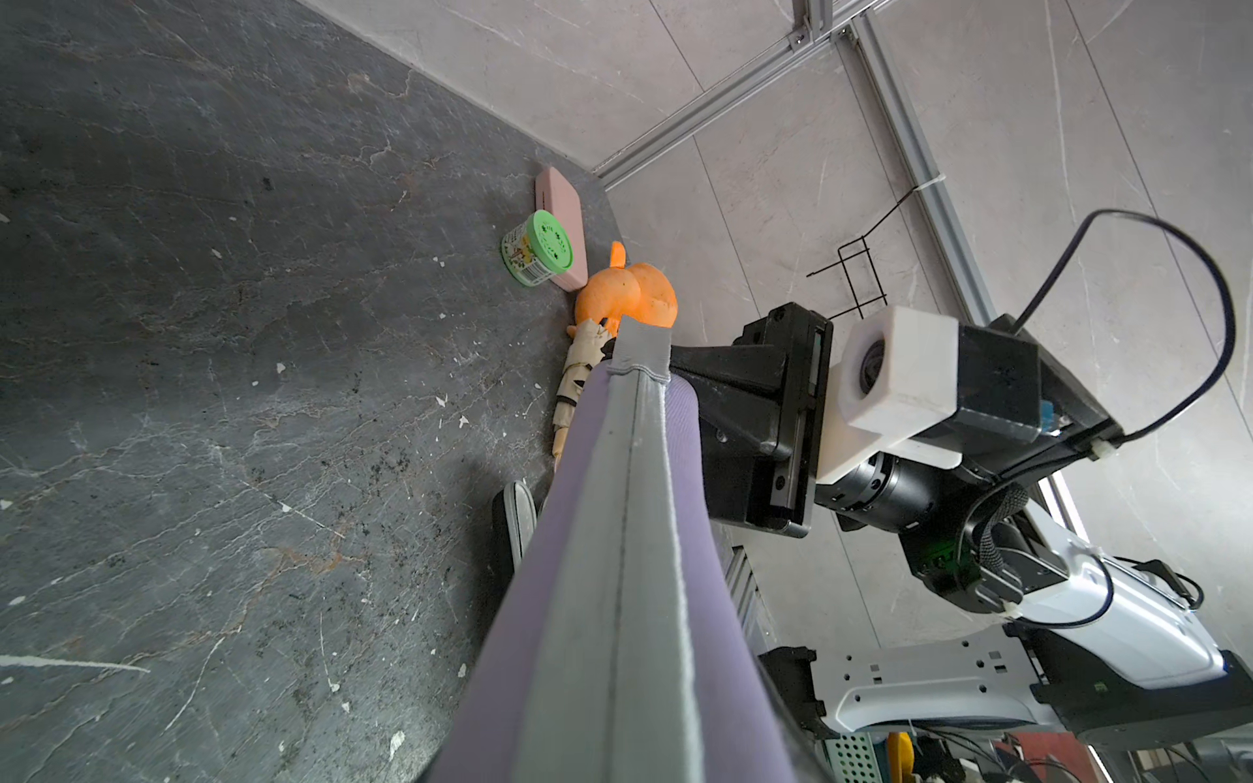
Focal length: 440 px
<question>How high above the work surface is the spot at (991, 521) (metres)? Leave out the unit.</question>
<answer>0.324</answer>
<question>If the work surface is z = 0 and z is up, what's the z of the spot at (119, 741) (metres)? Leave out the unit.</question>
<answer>0.000</answer>
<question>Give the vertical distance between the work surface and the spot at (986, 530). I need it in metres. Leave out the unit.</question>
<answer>0.321</answer>
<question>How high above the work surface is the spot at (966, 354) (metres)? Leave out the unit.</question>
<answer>0.316</answer>
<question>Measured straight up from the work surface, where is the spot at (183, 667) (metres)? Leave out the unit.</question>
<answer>0.000</answer>
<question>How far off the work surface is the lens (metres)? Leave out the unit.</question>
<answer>0.288</answer>
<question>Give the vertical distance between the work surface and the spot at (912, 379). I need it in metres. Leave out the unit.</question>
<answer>0.301</answer>
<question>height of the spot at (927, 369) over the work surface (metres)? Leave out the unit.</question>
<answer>0.306</answer>
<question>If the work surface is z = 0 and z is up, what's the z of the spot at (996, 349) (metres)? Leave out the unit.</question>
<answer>0.324</answer>
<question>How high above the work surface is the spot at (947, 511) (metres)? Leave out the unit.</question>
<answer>0.307</answer>
